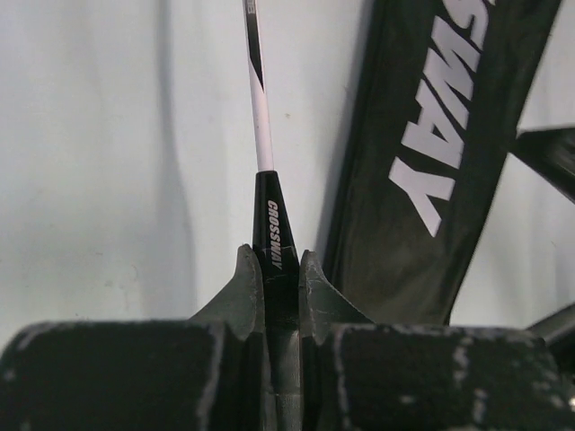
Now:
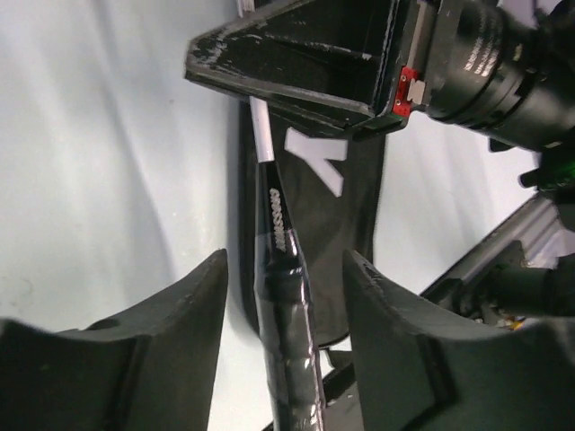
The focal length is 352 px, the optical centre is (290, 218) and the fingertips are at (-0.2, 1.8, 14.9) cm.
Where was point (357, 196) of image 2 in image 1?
[453, 239]
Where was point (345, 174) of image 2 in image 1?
[444, 215]
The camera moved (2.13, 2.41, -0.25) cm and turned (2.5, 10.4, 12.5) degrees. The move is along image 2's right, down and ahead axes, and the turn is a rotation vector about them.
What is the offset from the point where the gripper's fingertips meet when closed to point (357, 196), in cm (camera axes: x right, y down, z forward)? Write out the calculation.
Match in image 1: (453, 239)
Lens distortion: small
Without the rotation = (453, 239) rotated by (-2.5, -10.4, -12.5) degrees = (384, 226)
Disparity in y = 226 - 196 = 30 px
Pixels from centre = 226 - 218 = 8 px
Depth = (focal length * move down - pixels from centre * move ahead) / disparity = (352 * 2.41 - 8 * (-0.25)) / 30 = (848.32 - (-2)) / 30 = 850.32 / 30 = 28.3 cm
Right of the camera = (x - centre x) * depth / focal length = (357 - 290) * 28.3 / 352 = 5.4 cm
Down from the camera = (y - centre y) * depth / focal length = (196 - 218) * 28.3 / 352 = -1.8 cm
Offset = (right, down, depth) - fingertips = (5.4, -1.8, 28.3) - (-0.2, 1.8, 14.9) = (5.6, -3.6, 13.4) cm
Between the fingers? no
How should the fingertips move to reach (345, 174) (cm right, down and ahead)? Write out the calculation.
Match in image 1: (444, 215)
Lens distortion: small
Without the rotation = (444, 215) rotated by (-2.5, -10.4, -12.5) degrees = (371, 205)
Disparity in y = 205 - 174 = 31 px
Pixels from centre = 205 - 218 = -13 px
Depth = (focal length * move down - pixels from centre * move ahead) / disparity = (352 * 2.41 - (-13) * (-0.25)) / 31 = (848.32 - 3.25) / 31 = 845.07 / 31 = 27.3 cm
Right of the camera = (x - centre x) * depth / focal length = (345 - 290) * 27.3 / 352 = 4.3 cm
Down from the camera = (y - centre y) * depth / focal length = (174 - 218) * 27.3 / 352 = -3.4 cm
Offset = (right, down, depth) - fingertips = (4.3, -3.4, 27.3) - (-0.2, 1.8, 14.9) = (4.5, -5.2, 12.4) cm
Between the fingers? no
